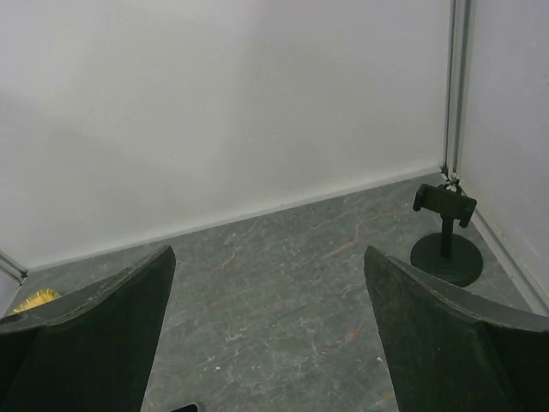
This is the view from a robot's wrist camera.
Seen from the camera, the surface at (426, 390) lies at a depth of 9.1 centimeters.
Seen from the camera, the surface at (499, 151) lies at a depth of 55.8 centimeters.
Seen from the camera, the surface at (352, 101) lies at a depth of 66.7 centimeters.
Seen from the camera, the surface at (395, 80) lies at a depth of 64.0 centimeters.
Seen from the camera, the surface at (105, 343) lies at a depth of 8.8 centimeters.
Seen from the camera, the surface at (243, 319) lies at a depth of 62.2 centimeters.
